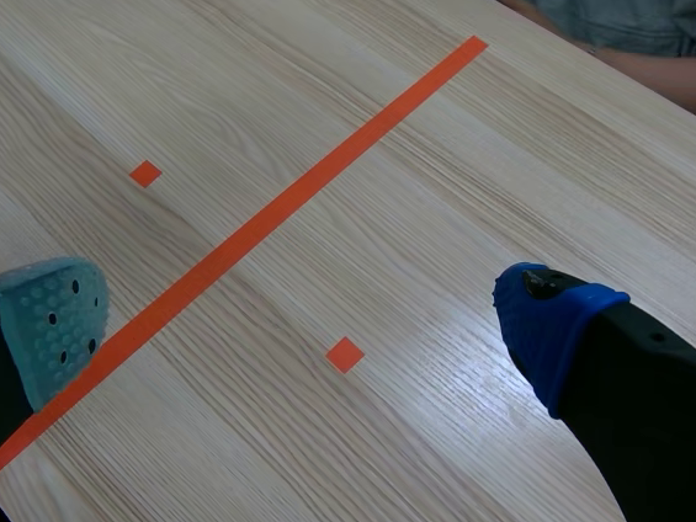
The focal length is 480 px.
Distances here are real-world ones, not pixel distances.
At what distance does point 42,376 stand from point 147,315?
263 millimetres

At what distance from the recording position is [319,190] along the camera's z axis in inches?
15.45

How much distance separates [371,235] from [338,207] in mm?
36

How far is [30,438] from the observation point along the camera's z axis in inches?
11.73

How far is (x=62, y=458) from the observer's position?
0.967 feet

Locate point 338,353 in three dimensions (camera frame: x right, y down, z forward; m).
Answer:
(-0.007, 0.065, 0.334)

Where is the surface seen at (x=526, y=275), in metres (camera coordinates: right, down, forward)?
(0.038, 0.003, 0.103)

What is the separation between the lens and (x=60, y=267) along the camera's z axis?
93 mm

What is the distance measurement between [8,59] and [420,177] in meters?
0.390

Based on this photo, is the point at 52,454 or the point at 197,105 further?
the point at 197,105

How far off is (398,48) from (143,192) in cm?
27.5

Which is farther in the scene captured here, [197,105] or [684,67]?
[684,67]

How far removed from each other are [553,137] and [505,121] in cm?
4.5

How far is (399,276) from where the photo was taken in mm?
362

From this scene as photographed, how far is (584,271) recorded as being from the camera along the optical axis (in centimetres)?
37.3

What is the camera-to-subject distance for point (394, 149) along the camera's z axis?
1.361 ft

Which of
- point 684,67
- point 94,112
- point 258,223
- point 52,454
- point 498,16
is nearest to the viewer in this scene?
point 52,454

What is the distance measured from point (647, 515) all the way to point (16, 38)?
57.4 centimetres

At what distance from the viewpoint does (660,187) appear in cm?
41.2

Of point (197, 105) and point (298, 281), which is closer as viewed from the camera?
point (298, 281)

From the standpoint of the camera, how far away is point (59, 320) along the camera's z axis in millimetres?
93

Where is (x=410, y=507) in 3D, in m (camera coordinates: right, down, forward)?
(0.039, 0.153, 0.294)

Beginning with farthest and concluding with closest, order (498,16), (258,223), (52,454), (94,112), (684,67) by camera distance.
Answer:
1. (684,67)
2. (498,16)
3. (94,112)
4. (258,223)
5. (52,454)
